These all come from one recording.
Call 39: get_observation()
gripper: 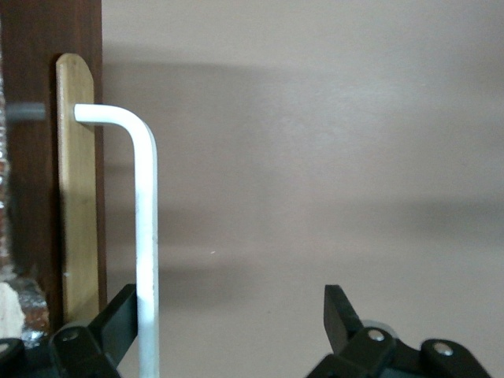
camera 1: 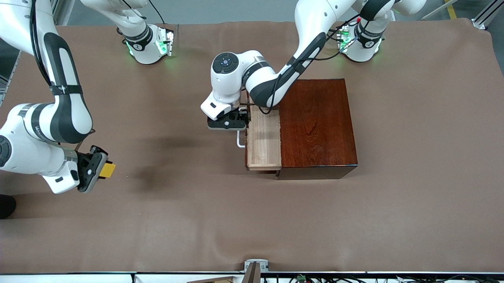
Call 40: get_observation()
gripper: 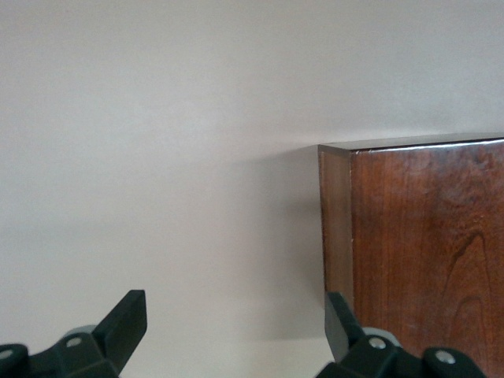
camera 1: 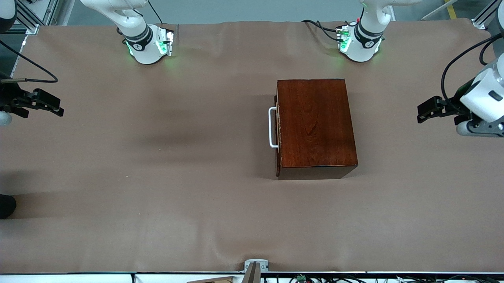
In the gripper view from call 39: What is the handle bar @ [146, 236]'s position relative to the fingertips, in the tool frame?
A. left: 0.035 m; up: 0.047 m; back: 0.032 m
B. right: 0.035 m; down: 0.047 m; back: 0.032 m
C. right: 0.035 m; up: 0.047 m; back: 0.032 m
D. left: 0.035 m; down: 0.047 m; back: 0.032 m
A.
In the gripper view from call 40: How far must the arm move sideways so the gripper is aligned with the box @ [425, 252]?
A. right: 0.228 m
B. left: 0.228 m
A.
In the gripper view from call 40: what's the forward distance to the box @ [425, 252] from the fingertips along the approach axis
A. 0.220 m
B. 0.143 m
A.
